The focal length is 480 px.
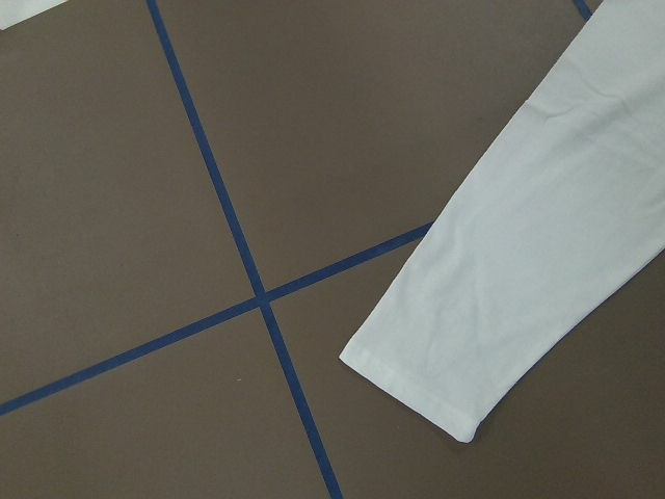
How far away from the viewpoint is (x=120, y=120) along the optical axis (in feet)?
1.650

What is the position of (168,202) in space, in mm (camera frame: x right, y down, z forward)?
(-163, -50, 479)

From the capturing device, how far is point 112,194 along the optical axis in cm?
48.7

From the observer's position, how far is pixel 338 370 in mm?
432

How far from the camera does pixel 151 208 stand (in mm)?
480

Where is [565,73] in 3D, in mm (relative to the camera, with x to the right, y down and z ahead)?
(224, -172, 464)

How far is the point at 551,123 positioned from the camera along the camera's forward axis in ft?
1.496

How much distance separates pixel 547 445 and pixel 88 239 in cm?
46.2

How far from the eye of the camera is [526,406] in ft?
1.346

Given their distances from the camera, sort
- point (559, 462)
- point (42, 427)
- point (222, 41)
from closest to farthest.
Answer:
point (559, 462), point (42, 427), point (222, 41)

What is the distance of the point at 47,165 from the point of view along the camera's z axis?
1.642ft

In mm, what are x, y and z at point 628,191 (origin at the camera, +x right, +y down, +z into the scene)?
(267, -55, 437)

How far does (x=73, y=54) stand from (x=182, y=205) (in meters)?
0.221

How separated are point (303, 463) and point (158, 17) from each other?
0.479 m

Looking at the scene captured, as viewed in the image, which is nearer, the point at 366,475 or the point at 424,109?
the point at 366,475

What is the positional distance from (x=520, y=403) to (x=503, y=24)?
0.364m

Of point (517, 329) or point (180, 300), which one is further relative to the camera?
point (180, 300)

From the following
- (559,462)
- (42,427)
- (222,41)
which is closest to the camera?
(559,462)

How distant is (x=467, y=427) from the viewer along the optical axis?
409 millimetres

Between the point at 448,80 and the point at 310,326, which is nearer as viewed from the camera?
the point at 310,326

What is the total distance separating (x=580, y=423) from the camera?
0.404m

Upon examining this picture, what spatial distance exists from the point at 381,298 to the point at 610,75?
0.306 meters

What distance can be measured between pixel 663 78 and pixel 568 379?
0.977 ft
